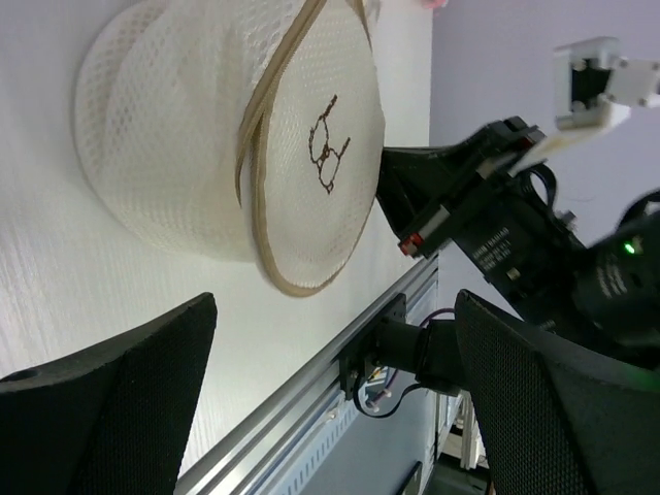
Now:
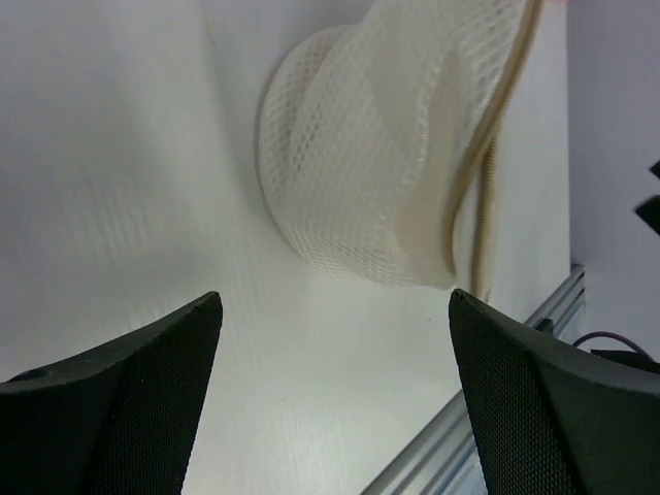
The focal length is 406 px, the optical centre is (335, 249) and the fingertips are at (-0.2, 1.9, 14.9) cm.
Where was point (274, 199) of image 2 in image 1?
[93, 172]
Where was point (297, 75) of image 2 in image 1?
[119, 44]
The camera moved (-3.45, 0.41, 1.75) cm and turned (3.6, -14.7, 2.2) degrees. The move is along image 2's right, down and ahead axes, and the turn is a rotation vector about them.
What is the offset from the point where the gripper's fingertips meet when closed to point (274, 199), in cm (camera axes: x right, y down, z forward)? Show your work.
Match in image 1: (93, 172)
Lens distortion: small
Corrected for the turn = (93, 172) rotated by (-3.6, 14.7, -2.2) degrees = (217, 211)
Disparity in x = 217 - 274 = -57 px
Pixels from centre = 217 - 335 = -118 px
Depth = (focal length × move right - pixels from centre × move ahead) / disparity = (406 × (-3.45) - (-118) × 1.75) / (-57) = (-1400.7 - (-206.5)) / (-57) = -1194.2 / (-57) = 21.0 cm
Right of the camera = (x - centre x) × depth / focal length = (274 - 335) × 21.0 / 406 = -3.2 cm
Down from the camera = (y - centre y) × depth / focal length = (199 - 249) × 21.0 / 406 = -2.6 cm
Offset = (right, down, depth) - fingertips = (-3.2, -2.6, 21.0) - (-0.2, 1.9, 14.9) = (-3.0, -4.5, 6.1) cm
Between the fingers? no
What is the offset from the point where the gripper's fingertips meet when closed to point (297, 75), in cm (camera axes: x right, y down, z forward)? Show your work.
Match in image 1: (119, 44)
Lens distortion: small
Corrected for the turn = (119, 44) rotated by (-3.6, 14.7, -2.2) degrees = (237, 98)
Disparity in x = 237 - 297 = -60 px
Pixels from centre = 237 - 335 = -98 px
Depth = (focal length × move right - pixels from centre × move ahead) / disparity = (406 × (-3.45) - (-98) × 1.75) / (-60) = (-1400.7 - (-171.5)) / (-60) = -1229.2 / (-60) = 20.5 cm
Right of the camera = (x - centre x) × depth / focal length = (297 - 335) × 20.5 / 406 = -1.9 cm
Down from the camera = (y - centre y) × depth / focal length = (75 - 249) × 20.5 / 406 = -8.8 cm
Offset = (right, down, depth) - fingertips = (-1.9, -8.8, 20.5) - (-0.2, 1.9, 14.9) = (-1.7, -10.7, 5.6) cm
Between the fingers? no
